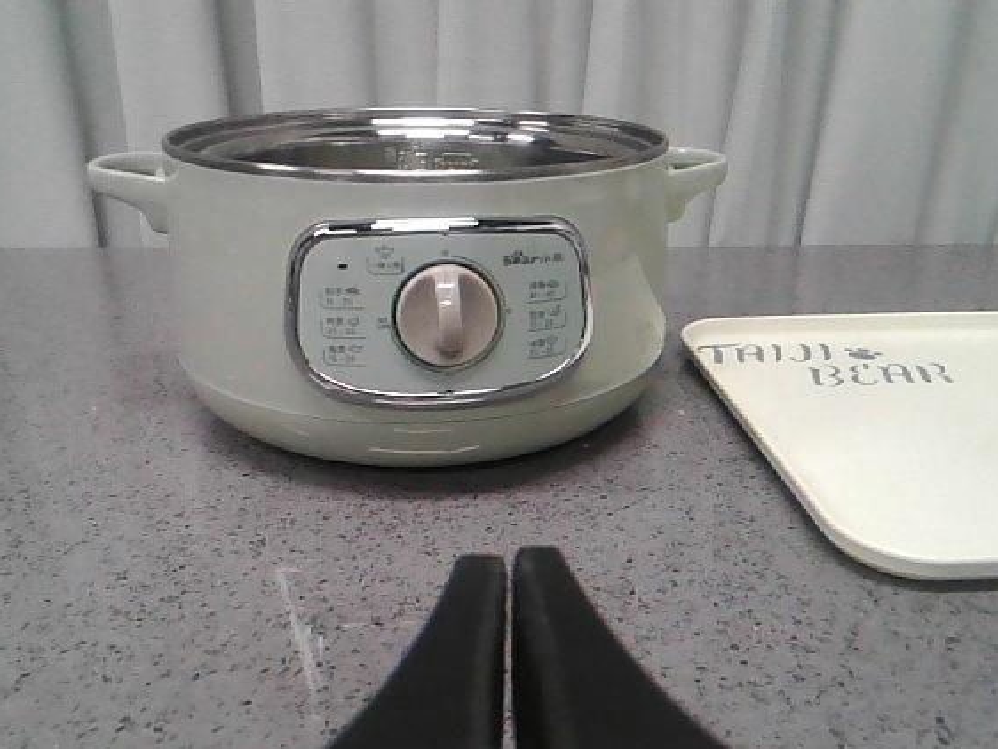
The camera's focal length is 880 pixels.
Q1. left or right of the jaws: the cream-white rectangular plastic tray
A1. Looks like right.

Q2. does the pot fall within 48 cm of gripper tips
A2. yep

Q3. Tell me how much farther the gripper must advance to line up with the cream-white rectangular plastic tray.
A3. 27.8 cm from the fingertips.

